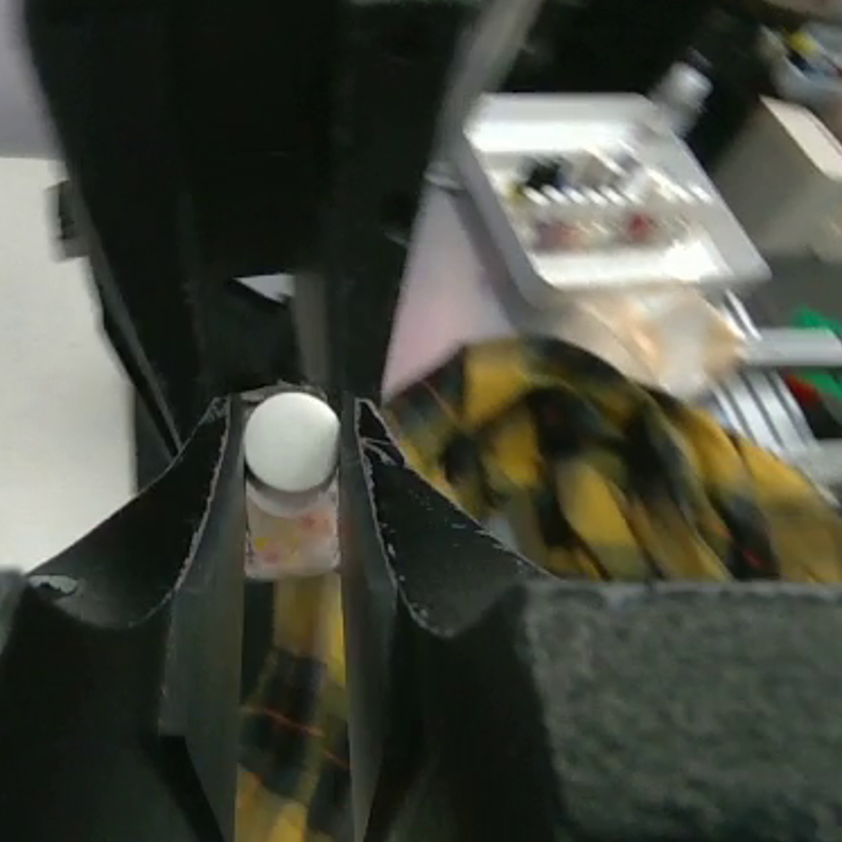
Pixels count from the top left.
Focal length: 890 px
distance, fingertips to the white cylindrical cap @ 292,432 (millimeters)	11
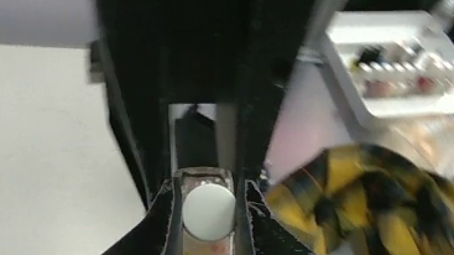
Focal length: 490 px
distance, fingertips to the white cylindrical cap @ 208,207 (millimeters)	6
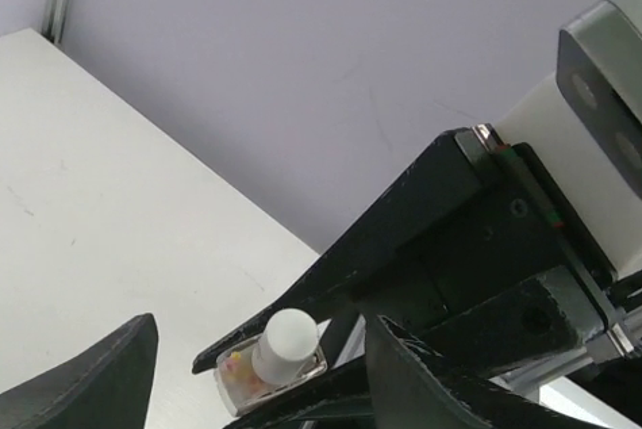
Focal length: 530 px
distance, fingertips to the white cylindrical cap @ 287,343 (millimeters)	15
